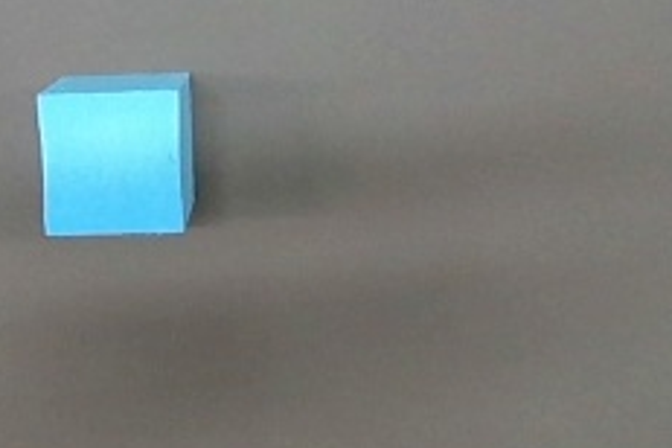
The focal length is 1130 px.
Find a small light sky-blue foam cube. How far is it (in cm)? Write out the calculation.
Pixel: (114, 129)
Endpoints: (113, 78), (119, 235)
Apparent size = √((119 − 113)² + (235 − 78)²) = 157 px
True size ≈ 6.6 cm
Distance from the camera = focal length × true size ÷ apparent size = 1130 × 6.6 ÷ 157 = 47.5 cm
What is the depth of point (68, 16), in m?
0.526
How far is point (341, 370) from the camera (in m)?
0.551
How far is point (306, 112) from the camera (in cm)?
53.0
